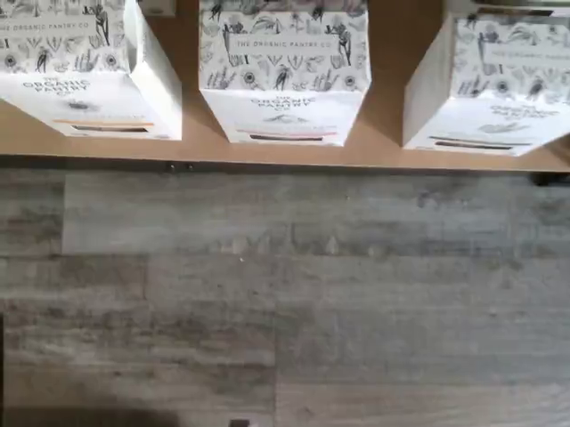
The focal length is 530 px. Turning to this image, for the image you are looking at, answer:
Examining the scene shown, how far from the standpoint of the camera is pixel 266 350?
60.8 cm

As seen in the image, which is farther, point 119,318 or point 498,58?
point 119,318

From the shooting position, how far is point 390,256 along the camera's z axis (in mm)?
620

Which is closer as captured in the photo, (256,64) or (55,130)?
(256,64)

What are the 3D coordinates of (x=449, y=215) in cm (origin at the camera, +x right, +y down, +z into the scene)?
(18.2, -0.9, 62.5)

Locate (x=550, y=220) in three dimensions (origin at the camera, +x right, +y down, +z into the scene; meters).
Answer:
(0.298, -0.004, 0.625)

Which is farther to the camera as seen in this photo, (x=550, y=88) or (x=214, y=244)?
(x=214, y=244)

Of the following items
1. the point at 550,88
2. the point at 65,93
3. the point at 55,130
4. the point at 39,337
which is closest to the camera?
the point at 550,88

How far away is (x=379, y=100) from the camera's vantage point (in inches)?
22.20

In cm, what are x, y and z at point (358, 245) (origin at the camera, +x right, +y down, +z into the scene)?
(7.6, 2.6, 62.1)

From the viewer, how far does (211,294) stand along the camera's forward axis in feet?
2.017

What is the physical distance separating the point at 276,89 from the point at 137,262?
323 millimetres

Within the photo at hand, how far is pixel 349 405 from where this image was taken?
602mm

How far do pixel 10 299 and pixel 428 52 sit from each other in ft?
1.700

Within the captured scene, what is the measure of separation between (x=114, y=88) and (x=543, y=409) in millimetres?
553

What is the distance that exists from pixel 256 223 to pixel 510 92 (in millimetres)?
328

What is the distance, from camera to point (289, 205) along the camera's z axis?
2.054ft

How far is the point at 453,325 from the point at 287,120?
319mm

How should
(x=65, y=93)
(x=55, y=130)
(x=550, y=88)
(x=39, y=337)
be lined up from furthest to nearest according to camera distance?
(x=39, y=337), (x=55, y=130), (x=65, y=93), (x=550, y=88)

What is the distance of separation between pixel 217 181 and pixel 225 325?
0.544 ft

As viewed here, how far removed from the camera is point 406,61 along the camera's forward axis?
567mm

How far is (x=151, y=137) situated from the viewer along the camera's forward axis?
21.74 inches

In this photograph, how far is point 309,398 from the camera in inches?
23.75
